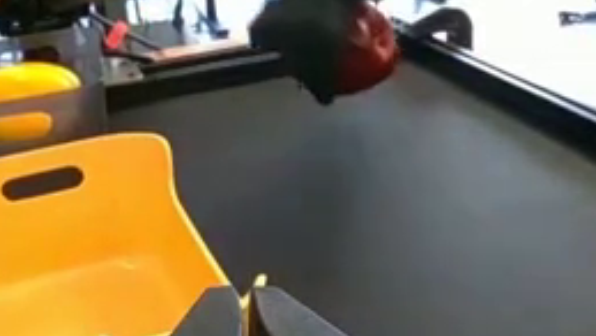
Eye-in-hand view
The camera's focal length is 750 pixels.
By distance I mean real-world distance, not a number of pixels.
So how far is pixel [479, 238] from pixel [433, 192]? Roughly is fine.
~0.06 metres
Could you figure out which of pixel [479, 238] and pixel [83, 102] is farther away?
pixel [83, 102]
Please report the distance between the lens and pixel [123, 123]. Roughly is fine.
~0.67 metres
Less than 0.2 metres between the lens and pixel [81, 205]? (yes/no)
no
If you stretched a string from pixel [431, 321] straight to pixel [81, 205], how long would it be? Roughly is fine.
~0.20 metres
